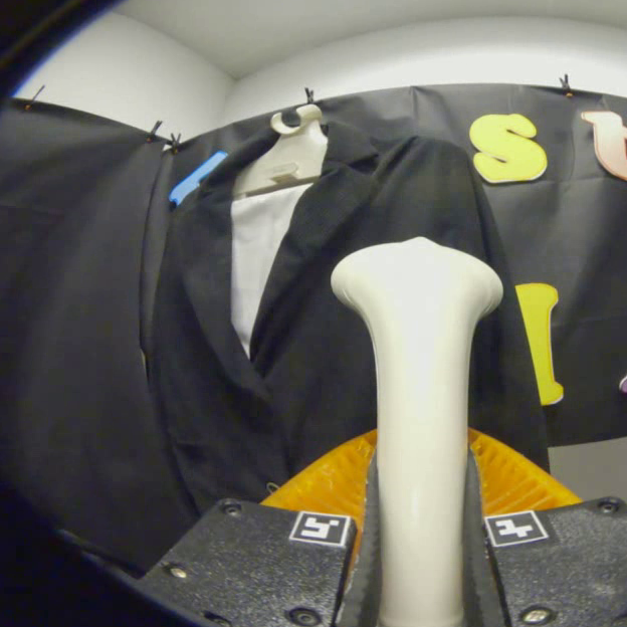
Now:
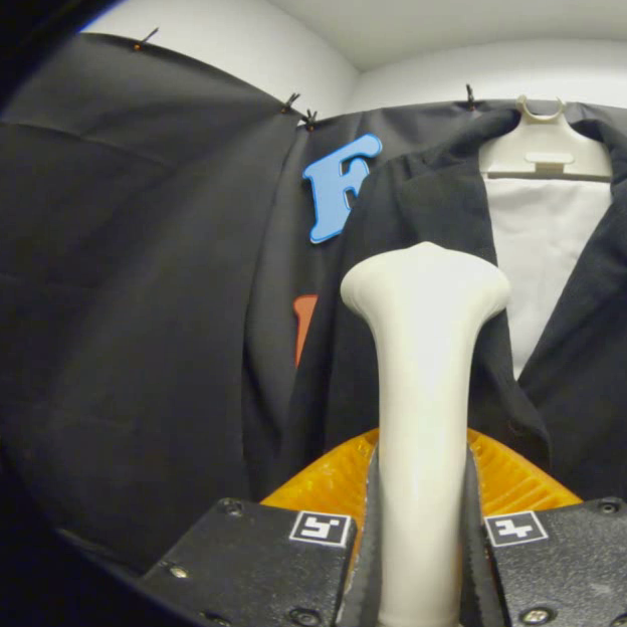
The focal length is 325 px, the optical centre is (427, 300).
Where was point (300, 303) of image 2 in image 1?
hidden
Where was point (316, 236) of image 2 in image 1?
hidden
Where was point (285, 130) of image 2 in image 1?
[152, 157]
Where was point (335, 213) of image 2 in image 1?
hidden
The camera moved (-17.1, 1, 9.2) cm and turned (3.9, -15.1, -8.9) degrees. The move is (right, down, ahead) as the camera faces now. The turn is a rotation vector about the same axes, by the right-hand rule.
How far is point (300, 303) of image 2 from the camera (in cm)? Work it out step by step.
Same point in image 1: hidden, so can't triangulate
Depth by eye ≈ 73.0 cm
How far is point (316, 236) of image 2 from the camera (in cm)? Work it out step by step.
Same point in image 1: hidden, so can't triangulate
Depth by eye ≈ 77.2 cm
